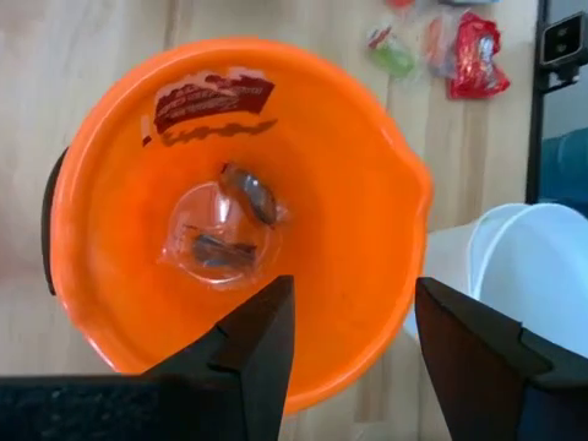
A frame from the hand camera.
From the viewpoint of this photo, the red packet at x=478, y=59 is 0.38 meters away.
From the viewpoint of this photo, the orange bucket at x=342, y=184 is 0.25 meters away.
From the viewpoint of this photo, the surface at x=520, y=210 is 0.26 meters away.
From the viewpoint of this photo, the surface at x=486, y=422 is 0.07 meters away.
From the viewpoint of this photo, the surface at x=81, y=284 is 0.15 meters away.
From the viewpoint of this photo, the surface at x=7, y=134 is 0.26 meters away.
